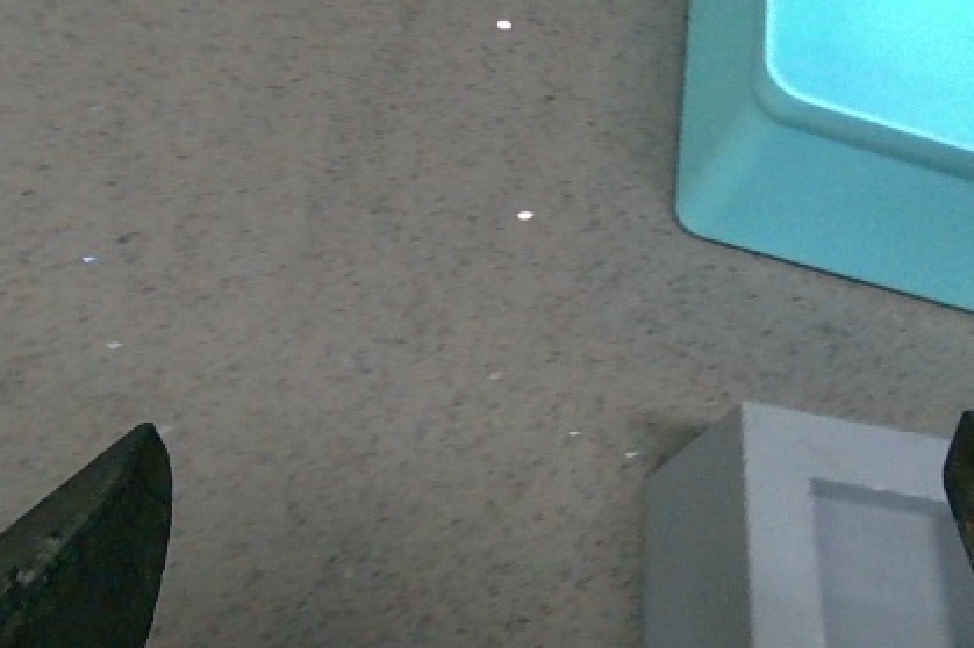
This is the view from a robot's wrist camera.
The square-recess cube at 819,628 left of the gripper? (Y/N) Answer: N
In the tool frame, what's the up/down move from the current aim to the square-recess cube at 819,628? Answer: Down by 0.133 m
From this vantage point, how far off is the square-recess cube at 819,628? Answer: 0.242 m
